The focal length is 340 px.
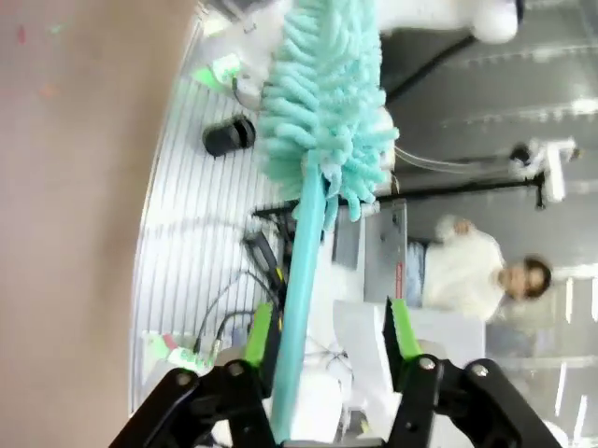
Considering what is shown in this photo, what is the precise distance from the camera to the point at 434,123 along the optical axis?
8.607 feet

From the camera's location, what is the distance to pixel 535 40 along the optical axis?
2096mm

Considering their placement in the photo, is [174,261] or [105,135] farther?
[174,261]

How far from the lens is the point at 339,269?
1024 mm

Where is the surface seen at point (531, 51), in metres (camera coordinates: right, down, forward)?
(1.977, -1.516, 2.129)

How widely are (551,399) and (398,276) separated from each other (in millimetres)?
2304

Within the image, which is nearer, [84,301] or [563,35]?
[84,301]

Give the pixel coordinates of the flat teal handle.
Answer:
(299,281)

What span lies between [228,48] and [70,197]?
1.763 feet

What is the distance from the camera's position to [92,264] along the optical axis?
0.42 metres

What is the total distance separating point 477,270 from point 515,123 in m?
1.47

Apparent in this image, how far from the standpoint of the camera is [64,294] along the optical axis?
15.16 inches

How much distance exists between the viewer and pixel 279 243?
964 mm

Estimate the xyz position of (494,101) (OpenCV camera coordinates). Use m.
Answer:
(1.601, -1.050, 2.333)

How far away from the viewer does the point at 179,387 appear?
0.09 m

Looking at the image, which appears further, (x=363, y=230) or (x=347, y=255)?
(x=363, y=230)

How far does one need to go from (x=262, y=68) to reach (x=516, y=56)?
262.2 centimetres

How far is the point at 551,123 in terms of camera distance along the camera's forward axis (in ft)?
6.76
